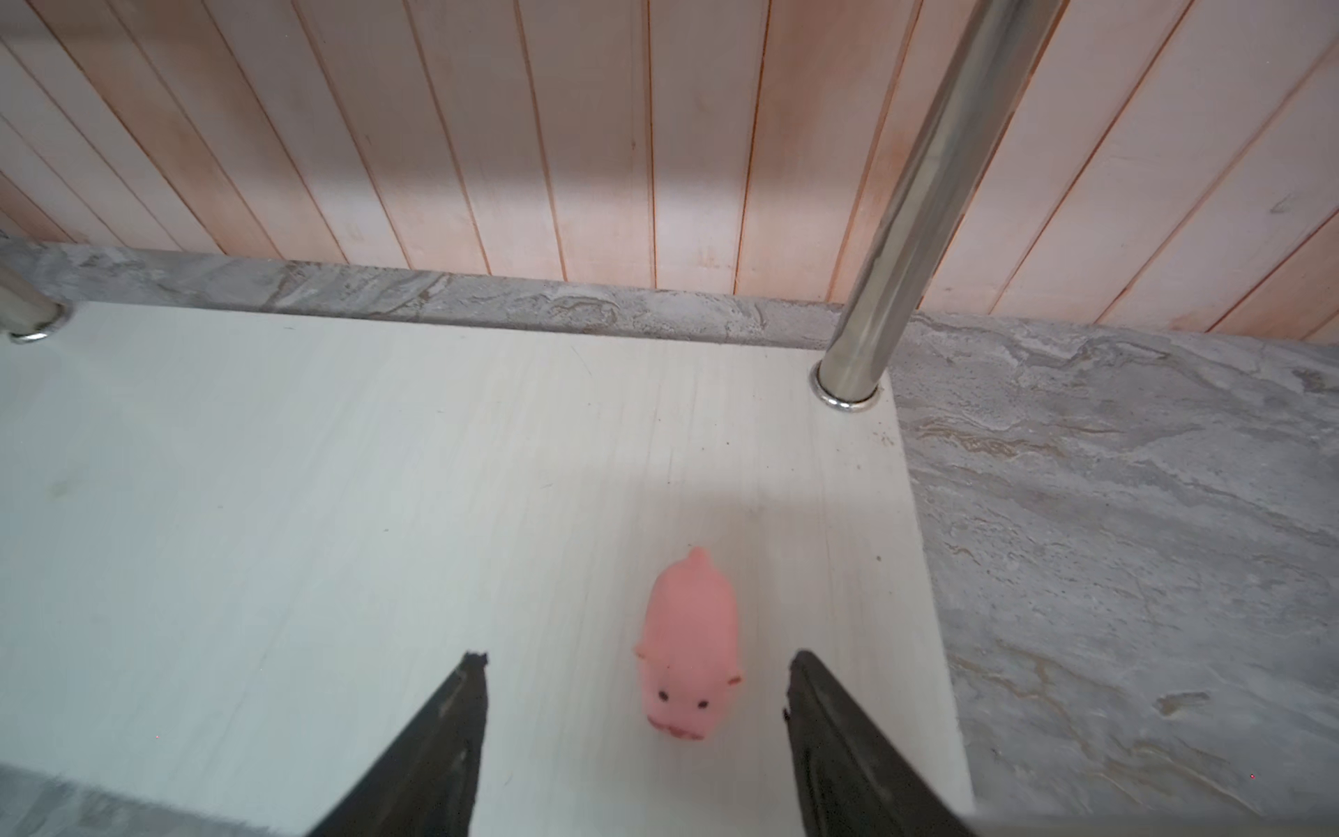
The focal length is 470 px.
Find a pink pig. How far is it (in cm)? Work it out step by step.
Pixel: (690, 632)
Edges: (635, 648), (737, 641)
Size in the image = √((737 − 635)² + (648 − 641)²) = 102 px
True size ≈ 3.1 cm
Depth = focal length × true size ÷ size in the image = 470 × 3.1 ÷ 102 = 14.3 cm
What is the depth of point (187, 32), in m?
0.327
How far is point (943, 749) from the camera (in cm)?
14.1
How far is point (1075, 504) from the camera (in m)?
0.245
